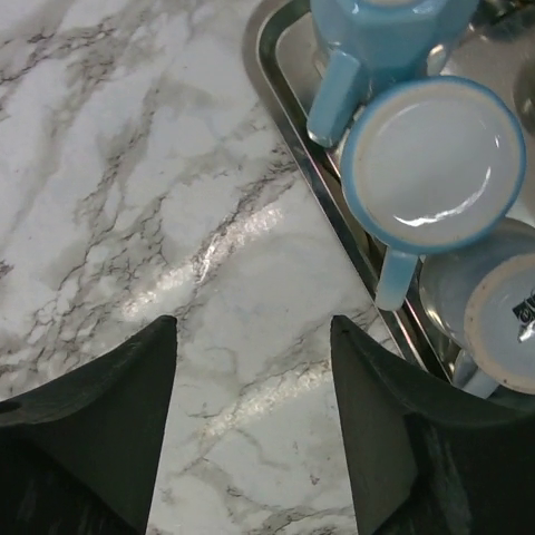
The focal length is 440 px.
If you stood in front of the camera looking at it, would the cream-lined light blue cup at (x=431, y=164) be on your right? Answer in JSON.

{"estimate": "no"}

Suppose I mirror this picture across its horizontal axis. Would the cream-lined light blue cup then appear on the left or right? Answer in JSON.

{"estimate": "right"}

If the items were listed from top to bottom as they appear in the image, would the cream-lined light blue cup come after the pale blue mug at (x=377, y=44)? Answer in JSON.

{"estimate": "yes"}

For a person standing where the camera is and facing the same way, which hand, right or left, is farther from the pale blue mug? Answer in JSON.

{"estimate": "left"}

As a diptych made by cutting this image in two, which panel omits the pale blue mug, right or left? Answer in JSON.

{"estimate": "left"}

